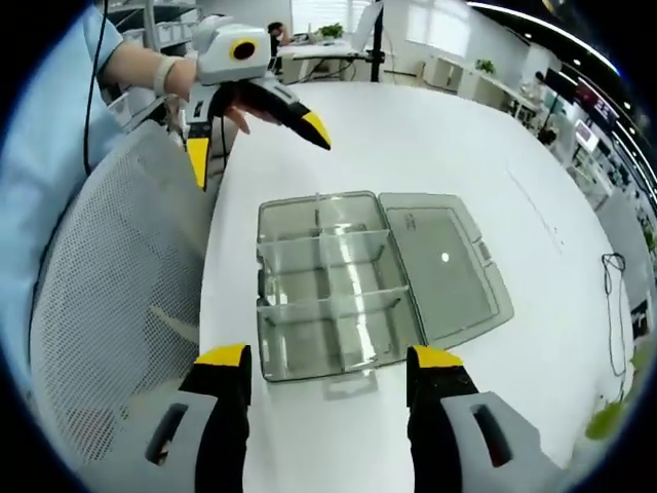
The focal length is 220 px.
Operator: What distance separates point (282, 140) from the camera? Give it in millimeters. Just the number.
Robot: 352
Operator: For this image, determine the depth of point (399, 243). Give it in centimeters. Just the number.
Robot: 19.8
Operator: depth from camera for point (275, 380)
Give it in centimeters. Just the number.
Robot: 12.1
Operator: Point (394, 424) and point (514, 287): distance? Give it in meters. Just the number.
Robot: 0.217
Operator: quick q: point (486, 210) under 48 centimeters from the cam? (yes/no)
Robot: Yes.
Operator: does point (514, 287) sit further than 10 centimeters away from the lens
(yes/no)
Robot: Yes.
